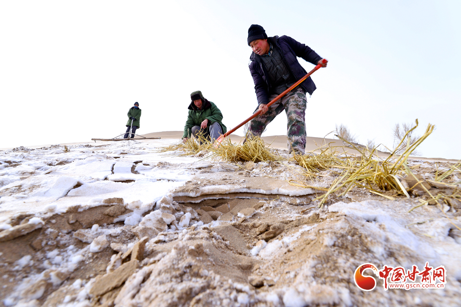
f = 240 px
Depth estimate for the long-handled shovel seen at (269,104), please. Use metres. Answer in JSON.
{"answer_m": 2.3}
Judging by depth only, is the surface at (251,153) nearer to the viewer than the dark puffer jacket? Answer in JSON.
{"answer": true}
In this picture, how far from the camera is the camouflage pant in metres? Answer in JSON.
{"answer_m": 2.2}
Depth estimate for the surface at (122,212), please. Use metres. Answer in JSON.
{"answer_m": 1.0}
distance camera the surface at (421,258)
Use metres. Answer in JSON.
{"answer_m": 0.8}
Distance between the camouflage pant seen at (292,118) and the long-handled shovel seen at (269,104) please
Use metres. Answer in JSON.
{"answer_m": 0.3}
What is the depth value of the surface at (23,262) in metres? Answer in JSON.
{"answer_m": 0.8}
